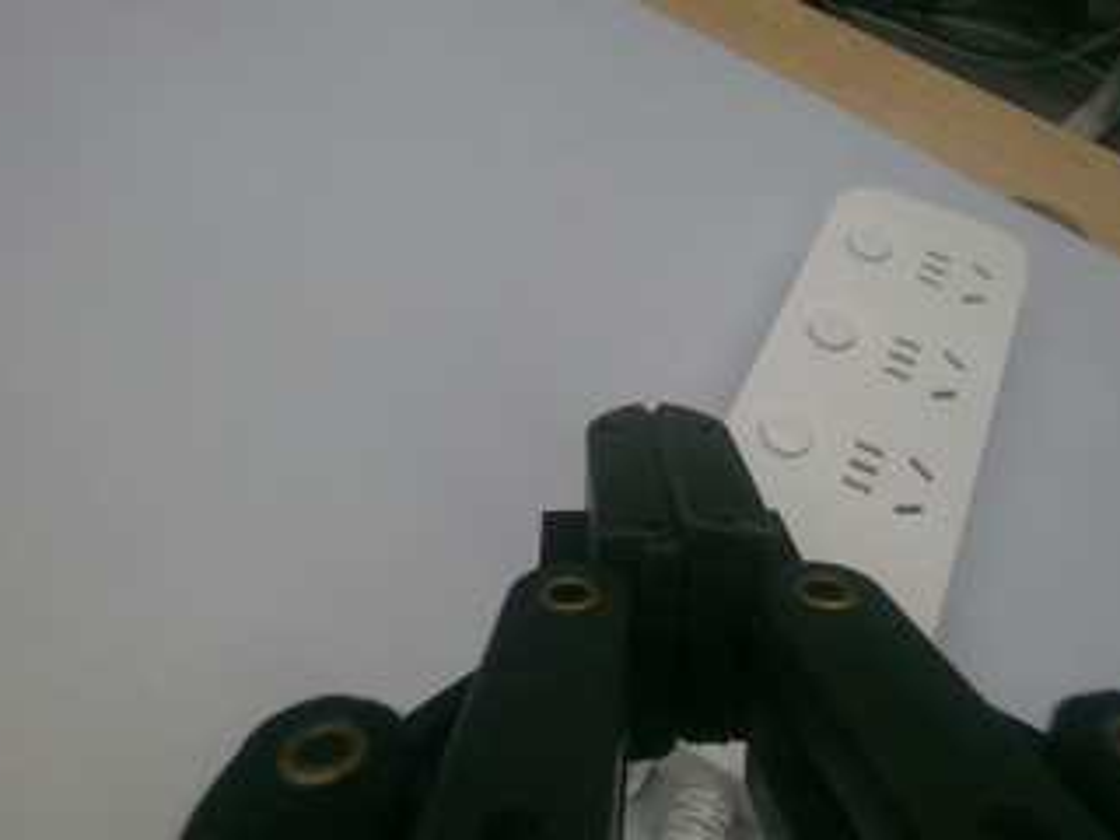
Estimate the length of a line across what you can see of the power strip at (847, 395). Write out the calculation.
True span ≈ 6.5 cm
Edge pixels: (755, 371), (985, 432)
Span in the image = √((985 − 755)² + (432 − 371)²) = 238 px
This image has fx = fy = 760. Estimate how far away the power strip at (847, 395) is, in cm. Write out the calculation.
Distance = focal length × true span ÷ span in the image = 760 × 6.5 ÷ 238 = 20.8 cm
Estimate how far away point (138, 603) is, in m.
0.207
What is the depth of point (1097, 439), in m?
0.247
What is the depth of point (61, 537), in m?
0.216
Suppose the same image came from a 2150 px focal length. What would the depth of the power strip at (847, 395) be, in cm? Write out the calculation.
Distance = focal length × true span ÷ span in the image = 2150 × 6.5 ÷ 238 = 58.7 cm
